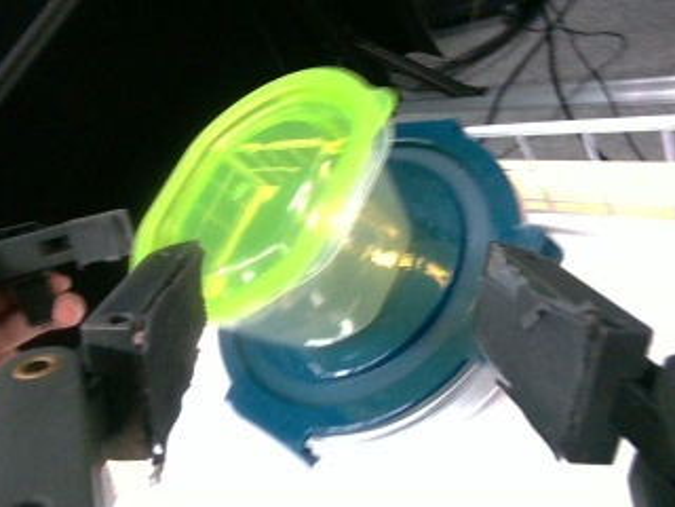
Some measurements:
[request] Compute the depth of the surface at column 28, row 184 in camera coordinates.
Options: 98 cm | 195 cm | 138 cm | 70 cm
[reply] 98 cm
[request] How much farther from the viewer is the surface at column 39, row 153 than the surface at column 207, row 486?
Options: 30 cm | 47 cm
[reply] 47 cm
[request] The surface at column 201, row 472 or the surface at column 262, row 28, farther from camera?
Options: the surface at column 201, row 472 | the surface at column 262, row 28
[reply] the surface at column 262, row 28
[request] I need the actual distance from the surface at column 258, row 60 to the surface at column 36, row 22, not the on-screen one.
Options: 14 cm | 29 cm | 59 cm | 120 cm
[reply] 59 cm
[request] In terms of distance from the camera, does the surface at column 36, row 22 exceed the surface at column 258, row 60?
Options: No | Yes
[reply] No
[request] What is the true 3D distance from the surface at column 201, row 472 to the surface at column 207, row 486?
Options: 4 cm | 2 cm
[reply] 2 cm
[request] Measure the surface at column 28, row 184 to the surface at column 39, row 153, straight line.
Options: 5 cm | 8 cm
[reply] 8 cm
